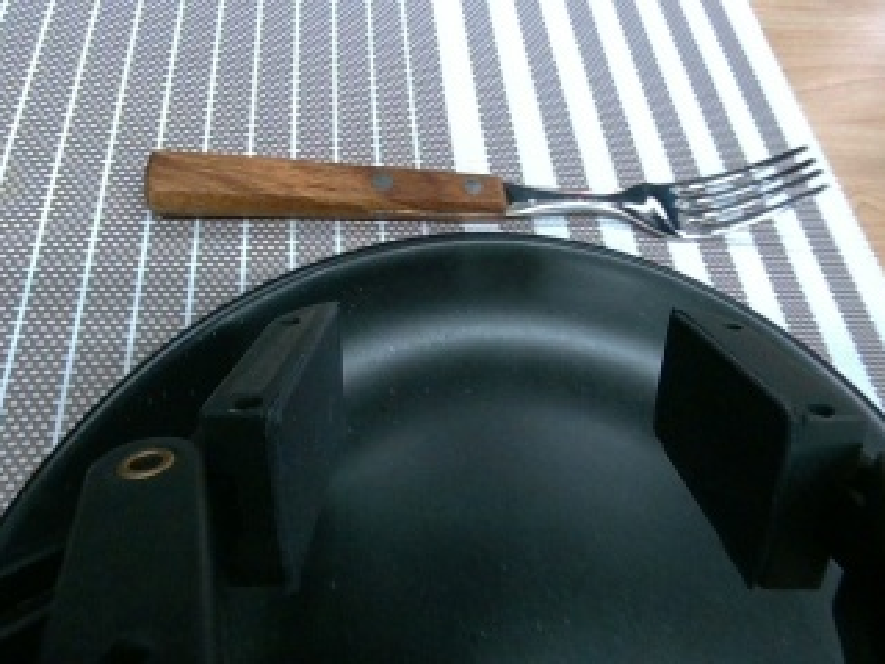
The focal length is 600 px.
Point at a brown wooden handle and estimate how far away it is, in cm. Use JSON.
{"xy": [200, 186], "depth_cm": 15.7}
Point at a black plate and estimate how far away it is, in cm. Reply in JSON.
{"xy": [515, 540], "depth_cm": 13.7}
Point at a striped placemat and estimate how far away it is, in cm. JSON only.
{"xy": [31, 283], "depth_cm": 15.0}
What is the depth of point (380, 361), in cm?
14.4
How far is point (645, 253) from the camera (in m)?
0.192
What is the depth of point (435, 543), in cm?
13.4
